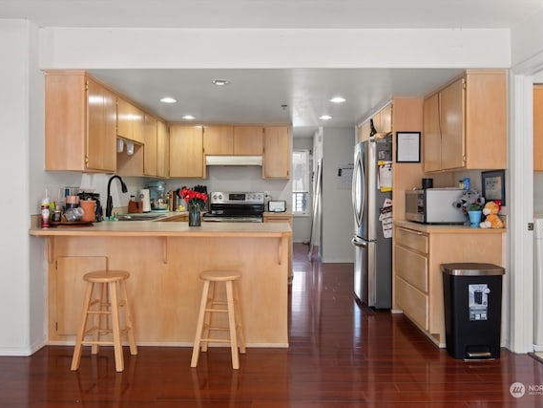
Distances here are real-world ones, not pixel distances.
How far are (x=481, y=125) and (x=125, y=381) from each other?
3.08 meters

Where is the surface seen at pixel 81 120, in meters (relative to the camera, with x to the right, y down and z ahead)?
(-1.48, -0.65, 3.36)

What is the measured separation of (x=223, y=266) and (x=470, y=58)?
8.03ft

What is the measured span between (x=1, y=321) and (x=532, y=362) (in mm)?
3767

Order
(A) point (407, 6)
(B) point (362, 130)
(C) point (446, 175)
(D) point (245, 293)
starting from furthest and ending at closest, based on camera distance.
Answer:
(B) point (362, 130), (C) point (446, 175), (D) point (245, 293), (A) point (407, 6)

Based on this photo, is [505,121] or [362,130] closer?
[505,121]

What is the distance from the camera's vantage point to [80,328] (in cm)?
288

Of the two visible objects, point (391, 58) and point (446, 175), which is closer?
point (391, 58)

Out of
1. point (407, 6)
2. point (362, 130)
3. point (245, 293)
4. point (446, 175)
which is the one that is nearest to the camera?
point (407, 6)

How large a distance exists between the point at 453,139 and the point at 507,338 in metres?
1.59

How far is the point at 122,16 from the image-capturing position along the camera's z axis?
9.90 ft

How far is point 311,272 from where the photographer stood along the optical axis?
6.28m

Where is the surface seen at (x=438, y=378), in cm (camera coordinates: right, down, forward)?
(106, 110, 269)

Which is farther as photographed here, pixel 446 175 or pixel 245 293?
pixel 446 175

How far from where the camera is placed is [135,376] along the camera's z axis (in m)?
2.73

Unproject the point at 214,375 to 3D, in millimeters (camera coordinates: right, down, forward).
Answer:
(-366, 1094, 2752)

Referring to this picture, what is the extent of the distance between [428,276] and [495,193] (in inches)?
33.2

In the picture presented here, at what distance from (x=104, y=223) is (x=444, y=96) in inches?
122

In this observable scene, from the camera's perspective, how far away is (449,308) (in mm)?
3052

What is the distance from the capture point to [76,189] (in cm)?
386

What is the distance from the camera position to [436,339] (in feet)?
10.8

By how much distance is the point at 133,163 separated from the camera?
4.97 m

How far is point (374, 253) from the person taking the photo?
431 centimetres
